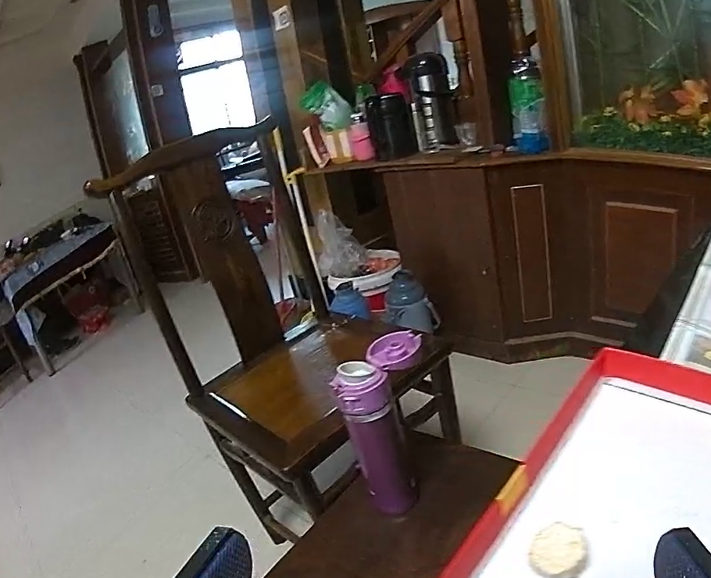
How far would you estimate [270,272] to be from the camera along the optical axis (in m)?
3.207

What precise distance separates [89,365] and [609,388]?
319.7 centimetres

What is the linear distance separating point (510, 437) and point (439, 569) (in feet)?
2.964

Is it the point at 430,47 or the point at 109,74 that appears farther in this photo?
the point at 109,74

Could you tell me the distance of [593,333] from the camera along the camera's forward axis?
152.6cm

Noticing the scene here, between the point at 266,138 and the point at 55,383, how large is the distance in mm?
2614

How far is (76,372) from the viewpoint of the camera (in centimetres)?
274.7

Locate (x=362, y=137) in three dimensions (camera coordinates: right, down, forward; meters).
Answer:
(0.009, -0.558, 1.721)

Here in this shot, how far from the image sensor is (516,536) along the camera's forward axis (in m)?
0.199

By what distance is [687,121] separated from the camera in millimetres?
1071

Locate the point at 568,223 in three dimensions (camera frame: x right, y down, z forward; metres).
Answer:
(0.665, -0.231, 1.435)

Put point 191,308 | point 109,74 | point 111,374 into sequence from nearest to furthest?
1. point 111,374
2. point 191,308
3. point 109,74

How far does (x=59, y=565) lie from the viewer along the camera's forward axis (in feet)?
4.072

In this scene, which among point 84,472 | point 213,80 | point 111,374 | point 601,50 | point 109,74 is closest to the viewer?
point 601,50

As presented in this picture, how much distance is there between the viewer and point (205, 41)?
462.3 centimetres

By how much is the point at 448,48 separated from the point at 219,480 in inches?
71.19

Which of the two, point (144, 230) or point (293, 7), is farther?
point (144, 230)

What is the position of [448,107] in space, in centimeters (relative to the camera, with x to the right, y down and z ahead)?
(31.8, -69.8, 171.7)

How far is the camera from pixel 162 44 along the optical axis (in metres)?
3.050

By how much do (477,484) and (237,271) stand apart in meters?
0.667

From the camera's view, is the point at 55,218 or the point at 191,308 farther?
the point at 55,218

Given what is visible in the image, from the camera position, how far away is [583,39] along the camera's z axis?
1.224 metres

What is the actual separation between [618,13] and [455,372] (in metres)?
1.340
